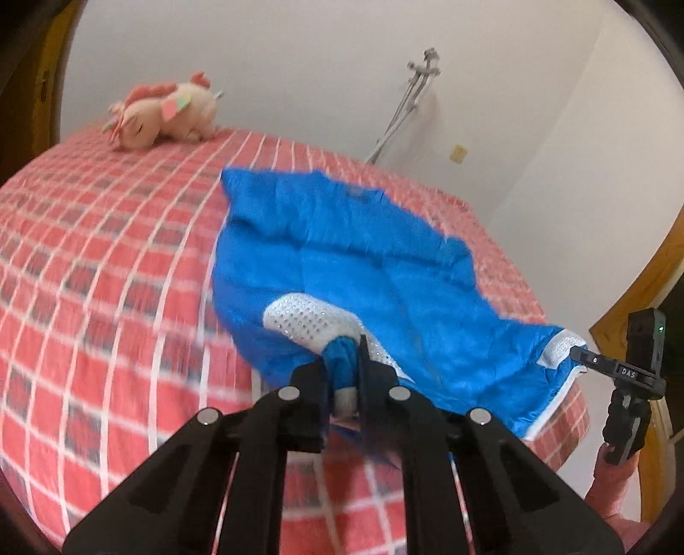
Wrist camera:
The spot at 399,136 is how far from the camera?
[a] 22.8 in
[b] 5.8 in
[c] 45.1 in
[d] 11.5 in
[c] 45.1 in
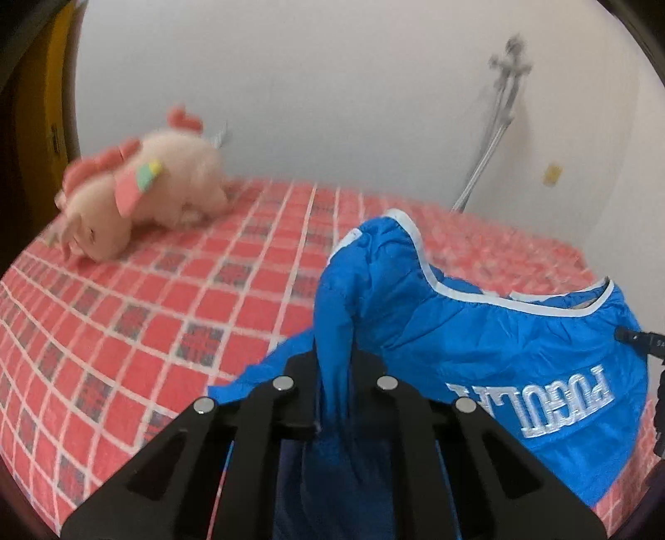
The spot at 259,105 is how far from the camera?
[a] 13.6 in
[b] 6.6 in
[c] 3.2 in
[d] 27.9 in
[d] 27.9 in
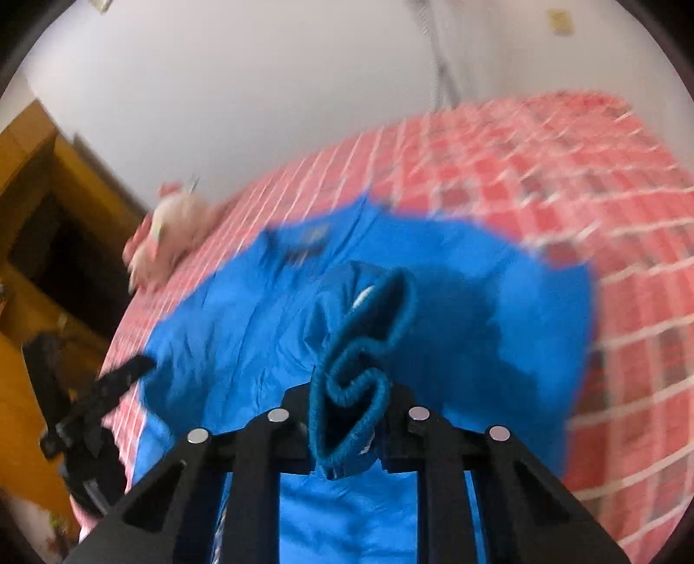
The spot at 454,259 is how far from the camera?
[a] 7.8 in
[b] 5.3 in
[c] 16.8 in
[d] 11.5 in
[a] 7.8 in
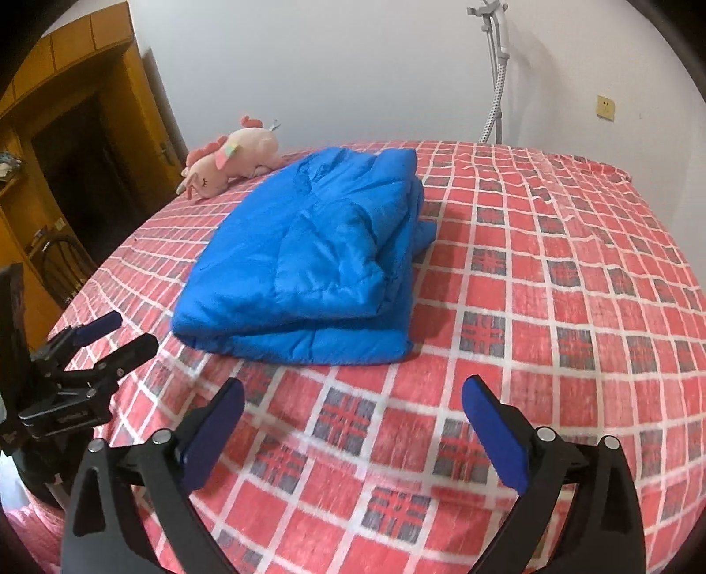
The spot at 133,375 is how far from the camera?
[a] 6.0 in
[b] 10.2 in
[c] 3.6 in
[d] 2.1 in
[b] 10.2 in
